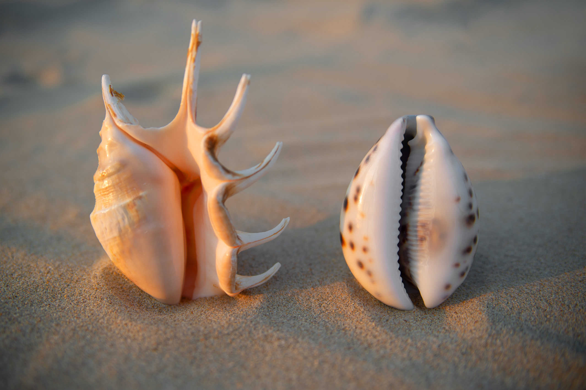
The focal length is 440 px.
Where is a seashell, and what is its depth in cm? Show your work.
Pixel: (174, 197)
Opposite edges: (191, 298), (193, 22)
Span in pixels = sqrt((193 - 191)^2 + (298 - 22)^2) = 276 px
Physical span: about 11.8 cm
Distance from the camera = focal length * physical span / span in pixels = 440 * 11.8 / 276 = 18.8 cm
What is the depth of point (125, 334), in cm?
18.2
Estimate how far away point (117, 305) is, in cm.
19.9
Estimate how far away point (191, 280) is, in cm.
21.0
